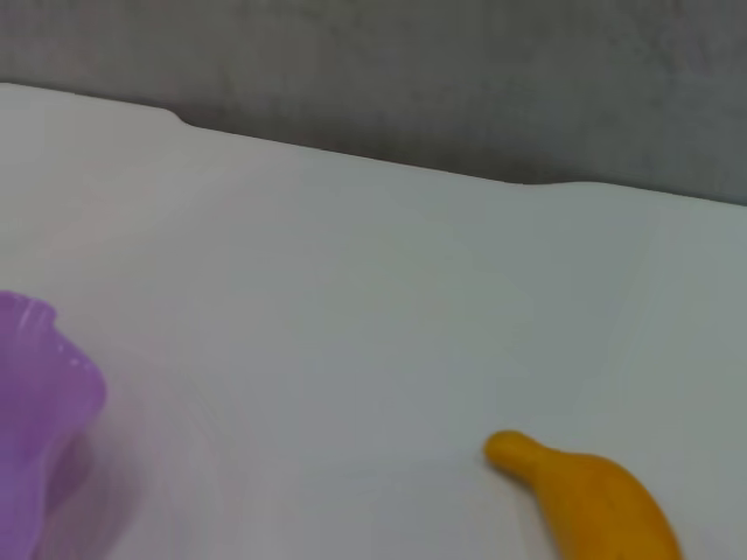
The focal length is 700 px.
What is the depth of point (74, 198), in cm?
53.2
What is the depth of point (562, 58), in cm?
50.1
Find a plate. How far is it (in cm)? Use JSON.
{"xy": [41, 396], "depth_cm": 29.9}
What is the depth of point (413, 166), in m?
0.59
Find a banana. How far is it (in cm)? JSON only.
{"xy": [590, 496], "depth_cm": 26.0}
